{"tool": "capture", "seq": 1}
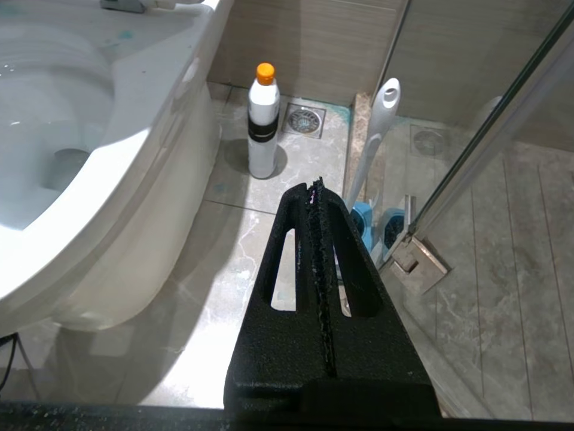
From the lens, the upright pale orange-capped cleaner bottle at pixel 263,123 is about 28.5 in away.
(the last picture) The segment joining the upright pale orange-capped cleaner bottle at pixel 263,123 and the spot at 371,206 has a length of 10.0 in.
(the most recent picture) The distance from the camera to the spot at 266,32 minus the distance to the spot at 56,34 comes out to 13.6 in.
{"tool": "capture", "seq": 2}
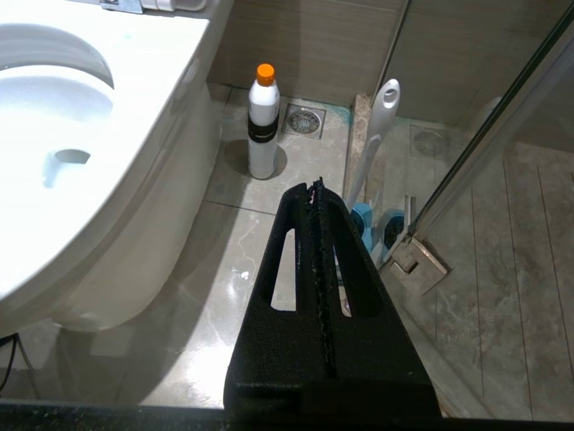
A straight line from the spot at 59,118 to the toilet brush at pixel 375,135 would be 18.8 in long.
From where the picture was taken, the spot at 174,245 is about 28.7 in away.
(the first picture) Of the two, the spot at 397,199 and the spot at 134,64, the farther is the spot at 397,199.
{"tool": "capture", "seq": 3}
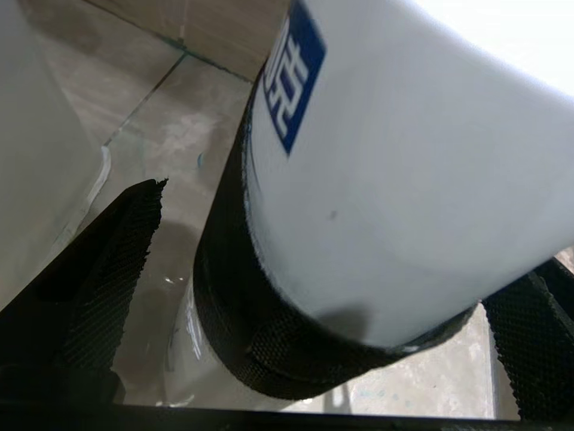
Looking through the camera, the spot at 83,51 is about 13.6 in away.
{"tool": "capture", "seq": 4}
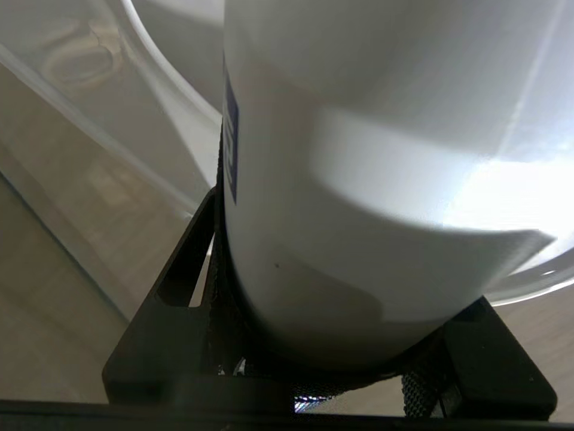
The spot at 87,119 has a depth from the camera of 10.0 in.
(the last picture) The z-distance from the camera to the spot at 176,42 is 9.7 in.
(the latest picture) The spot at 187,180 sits 10.3 in from the camera.
